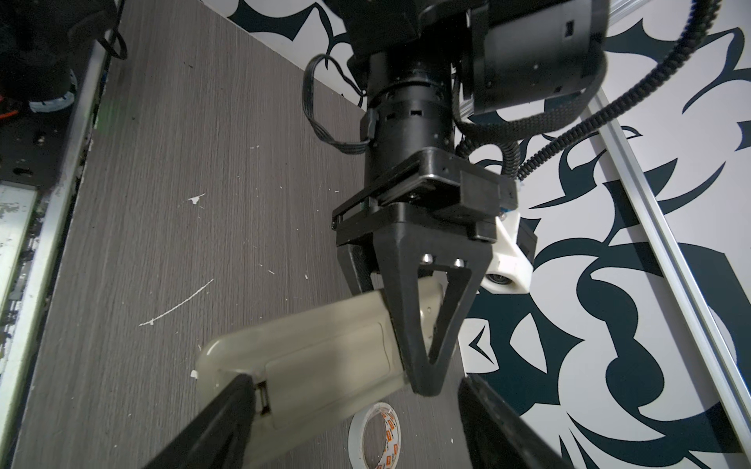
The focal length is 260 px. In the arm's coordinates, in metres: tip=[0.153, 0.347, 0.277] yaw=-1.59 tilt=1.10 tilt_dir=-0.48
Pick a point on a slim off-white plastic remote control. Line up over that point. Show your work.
Slim off-white plastic remote control: at (317, 356)
Spot straight below the gripper: (319, 386)
Gap right in the image ≈ -0.002 m
Gap up in the image ≈ 0.011 m
Image right, in the arm's axes = (cos(yaw), sin(yaw)) = (cos(-1.59), sin(-1.59)) = (-0.019, -1.000)
Image up, in the arm's axes = (-sin(yaw), cos(yaw)) = (1.000, -0.019)
Move = gap right × image right + gap up × image up = -0.002 × (-0.019, -1.000) + 0.011 × (1.000, -0.019) = (0.011, 0.002) m
New position = tip + move = (0.153, 0.347) + (0.011, 0.002) = (0.164, 0.349) m
Distance to move = √(0.011² + 0.002²) = 0.011 m
Lined up before the move (within 0.02 m)? 0.011 < 0.02, so yes
